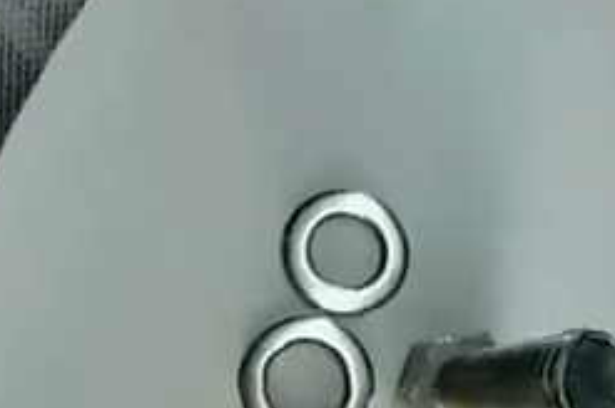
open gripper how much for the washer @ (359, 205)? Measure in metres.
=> 0.036
